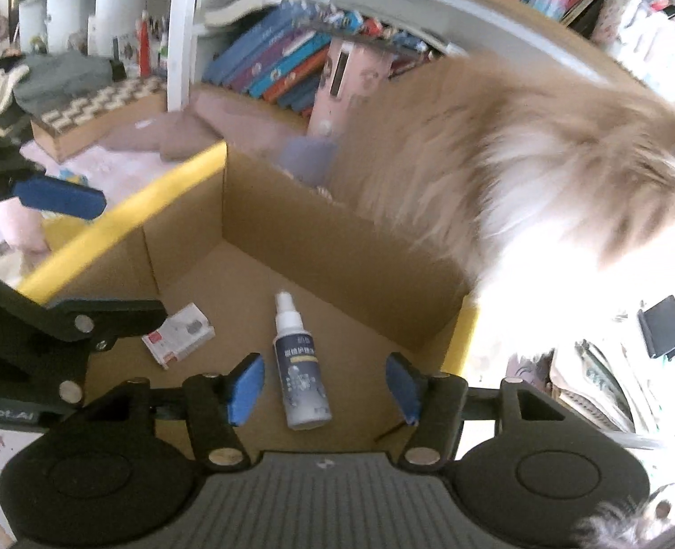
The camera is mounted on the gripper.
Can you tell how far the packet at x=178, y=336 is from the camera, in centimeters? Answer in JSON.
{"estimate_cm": 24.5}
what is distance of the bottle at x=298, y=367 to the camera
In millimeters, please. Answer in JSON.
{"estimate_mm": 239}
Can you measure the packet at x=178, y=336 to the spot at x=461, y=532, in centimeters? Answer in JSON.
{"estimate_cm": 25.6}
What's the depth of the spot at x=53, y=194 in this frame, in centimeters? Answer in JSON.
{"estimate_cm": 12.3}
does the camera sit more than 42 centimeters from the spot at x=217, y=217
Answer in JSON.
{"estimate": false}
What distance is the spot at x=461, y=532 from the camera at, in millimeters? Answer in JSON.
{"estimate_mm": 36}
